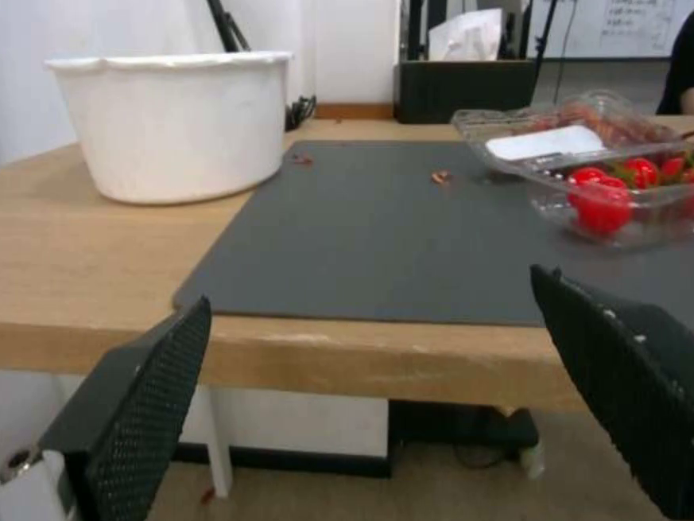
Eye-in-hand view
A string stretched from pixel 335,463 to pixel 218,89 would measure 0.964 metres.
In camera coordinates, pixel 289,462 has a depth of 1.107 metres.
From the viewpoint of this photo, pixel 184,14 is 0.749 metres away.
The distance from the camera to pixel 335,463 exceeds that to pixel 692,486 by 1.038 metres.
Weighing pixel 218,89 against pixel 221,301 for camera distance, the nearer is pixel 221,301.
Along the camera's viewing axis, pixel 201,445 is 1.102 metres out.
